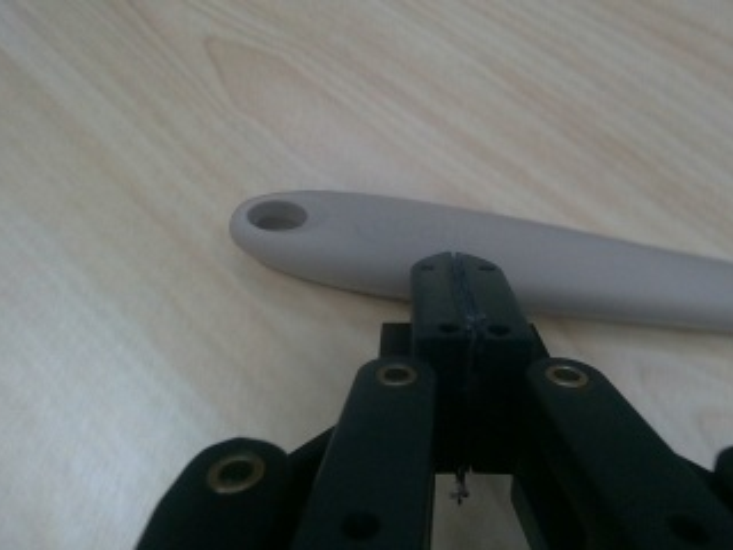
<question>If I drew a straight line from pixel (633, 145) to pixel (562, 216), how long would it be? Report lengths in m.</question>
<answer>The distance is about 0.038 m.</answer>
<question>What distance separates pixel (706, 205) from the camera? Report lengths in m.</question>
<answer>Roughly 0.136 m.</answer>
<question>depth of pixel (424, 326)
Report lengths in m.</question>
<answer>Pixel (424, 326) sits about 0.079 m away.</answer>
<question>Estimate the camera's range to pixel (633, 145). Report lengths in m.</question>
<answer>Maybe 0.146 m.</answer>
